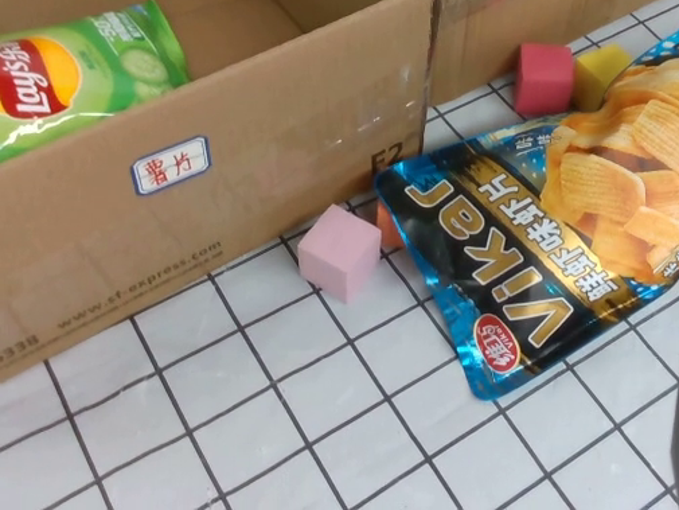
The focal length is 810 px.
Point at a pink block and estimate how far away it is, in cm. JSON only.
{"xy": [339, 253], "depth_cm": 46.6}
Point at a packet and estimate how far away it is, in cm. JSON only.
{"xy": [545, 226], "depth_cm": 48.4}
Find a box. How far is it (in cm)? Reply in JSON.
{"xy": [297, 4], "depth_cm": 59.8}
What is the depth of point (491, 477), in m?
0.423
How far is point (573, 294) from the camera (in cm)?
46.2
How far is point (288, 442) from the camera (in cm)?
43.0
